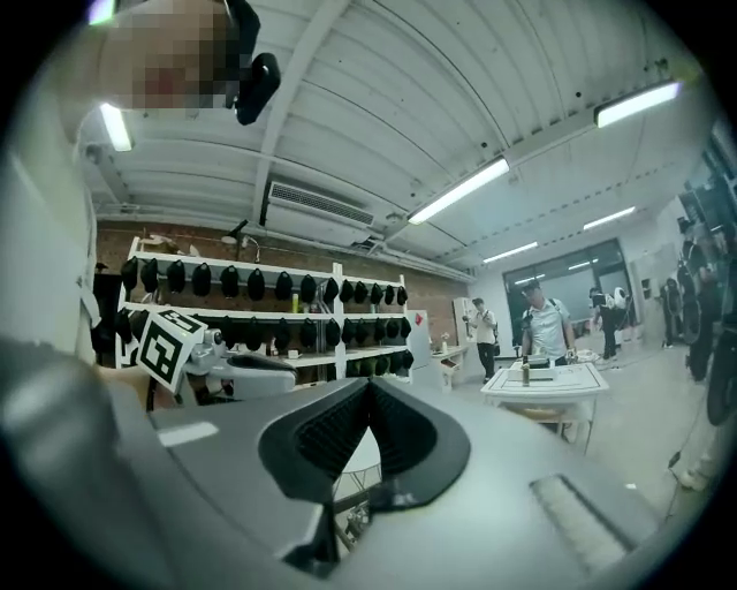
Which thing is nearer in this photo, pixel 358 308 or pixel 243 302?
pixel 243 302

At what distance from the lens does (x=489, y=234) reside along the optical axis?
296.7 cm

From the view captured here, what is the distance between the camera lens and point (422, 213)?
178.8 cm

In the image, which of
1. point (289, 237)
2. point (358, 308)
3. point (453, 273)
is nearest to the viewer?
point (289, 237)

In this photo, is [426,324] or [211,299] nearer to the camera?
[211,299]

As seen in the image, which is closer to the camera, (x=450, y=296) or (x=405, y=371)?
(x=405, y=371)

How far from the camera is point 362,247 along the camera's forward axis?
2.781 metres

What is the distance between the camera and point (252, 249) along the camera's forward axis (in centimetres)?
190.7

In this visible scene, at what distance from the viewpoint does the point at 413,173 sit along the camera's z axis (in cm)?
166.9

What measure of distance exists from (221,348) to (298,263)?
2.266 meters

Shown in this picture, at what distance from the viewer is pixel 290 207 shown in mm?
1715

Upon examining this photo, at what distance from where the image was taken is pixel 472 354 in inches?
140.84

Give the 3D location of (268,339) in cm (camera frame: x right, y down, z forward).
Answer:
(-114.5, 50.9, 173.6)

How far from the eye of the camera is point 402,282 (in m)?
2.353

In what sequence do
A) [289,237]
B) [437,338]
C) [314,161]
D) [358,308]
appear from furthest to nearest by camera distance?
[437,338], [358,308], [289,237], [314,161]

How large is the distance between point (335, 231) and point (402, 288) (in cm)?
116.0

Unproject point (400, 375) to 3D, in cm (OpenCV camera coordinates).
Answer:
(37.8, 109.6, 219.6)

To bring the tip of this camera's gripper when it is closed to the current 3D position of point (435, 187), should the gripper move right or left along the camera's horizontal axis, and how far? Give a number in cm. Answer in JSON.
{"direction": "right", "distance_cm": 79.1}

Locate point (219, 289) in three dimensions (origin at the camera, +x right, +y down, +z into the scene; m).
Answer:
(-1.712, -0.042, 1.585)

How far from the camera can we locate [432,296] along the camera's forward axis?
382.4cm

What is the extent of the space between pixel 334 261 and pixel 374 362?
5.186 feet

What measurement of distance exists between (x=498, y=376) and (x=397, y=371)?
1.145 meters

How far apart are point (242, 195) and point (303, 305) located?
1.570 meters

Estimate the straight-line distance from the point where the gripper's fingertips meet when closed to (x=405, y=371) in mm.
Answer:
2320

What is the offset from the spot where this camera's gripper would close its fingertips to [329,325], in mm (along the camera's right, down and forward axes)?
(-391, 250, 1499)

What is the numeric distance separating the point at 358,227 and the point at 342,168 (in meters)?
0.786

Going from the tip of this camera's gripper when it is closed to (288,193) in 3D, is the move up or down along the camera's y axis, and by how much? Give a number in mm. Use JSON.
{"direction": "up", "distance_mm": 1069}
